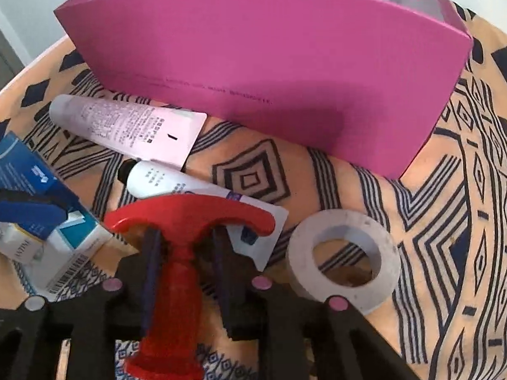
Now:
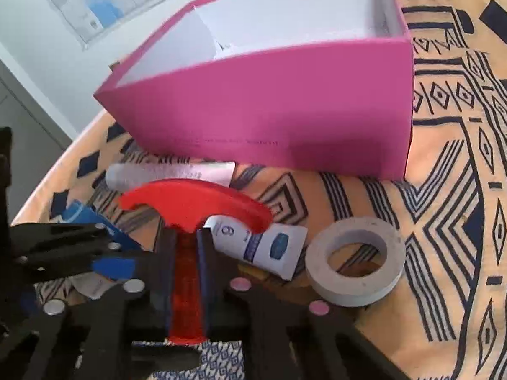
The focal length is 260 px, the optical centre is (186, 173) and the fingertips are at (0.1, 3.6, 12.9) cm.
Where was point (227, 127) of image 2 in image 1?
[209, 73]
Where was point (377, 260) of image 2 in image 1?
[363, 265]
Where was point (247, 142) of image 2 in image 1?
[230, 92]
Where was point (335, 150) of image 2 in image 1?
[335, 127]
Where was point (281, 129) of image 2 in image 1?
[276, 88]
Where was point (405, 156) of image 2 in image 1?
[414, 156]
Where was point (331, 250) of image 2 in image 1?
[316, 243]
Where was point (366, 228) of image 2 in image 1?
[360, 227]
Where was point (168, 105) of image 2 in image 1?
[140, 35]
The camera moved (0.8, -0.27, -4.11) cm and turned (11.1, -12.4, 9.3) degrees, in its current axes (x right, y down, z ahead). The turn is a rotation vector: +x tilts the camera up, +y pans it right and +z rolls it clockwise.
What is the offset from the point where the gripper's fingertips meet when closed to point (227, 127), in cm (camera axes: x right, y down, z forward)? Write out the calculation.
In image 1: (209, 73)
Lens distortion: small
With the camera's turn undone = (209, 73) rotated by (-11.1, 12.4, -9.3) degrees = (252, 118)
Parallax in x = 252 - 227 = 25 px
Pixels from centre = 252 - 186 = 66 px
Depth = (focal length × move right - pixels from centre × move ahead) / parallax = (260 × 0.8 - 66 × (-4.11)) / 25 = (208 - (-271.26)) / 25 = 479.26 / 25 = 19.2 cm
Right of the camera = (x - centre x) × depth / focal length = (227 - 186) × 19.2 / 260 = 3.0 cm
Down from the camera = (y - centre y) × depth / focal length = (127 - 173) × 19.2 / 260 = -3.4 cm
Offset = (right, down, depth) - fingertips = (3.0, -3.4, 19.2) - (0.1, 3.6, 12.9) = (2.9, -7.0, 6.3) cm
If I closed now, would that point be between the fingertips? no
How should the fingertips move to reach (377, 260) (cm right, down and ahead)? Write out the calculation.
In image 1: (363, 265)
Lens distortion: significant, but it mostly cancels in the depth
With the camera's turn undone = (363, 265) rotated by (-11.1, 12.4, -9.3) degrees = (509, 309)
Parallax in x = 509 - 377 = 132 px
Pixels from centre = 509 - 186 = 323 px
Depth = (focal length × move right - pixels from centre × move ahead) / parallax = (260 × 0.8 - 323 × (-4.11)) / 132 = (208 - (-1327.53)) / 132 = 1535.53 / 132 = 11.6 cm
Right of the camera ≈ 11.2 cm
Down from the camera ≈ 5.2 cm
Offset = (right, down, depth) - fingertips = (11.2, 5.2, 11.6) - (0.1, 3.6, 12.9) = (11.1, 1.6, -1.3) cm
If I closed now, would that point be between the fingertips? no
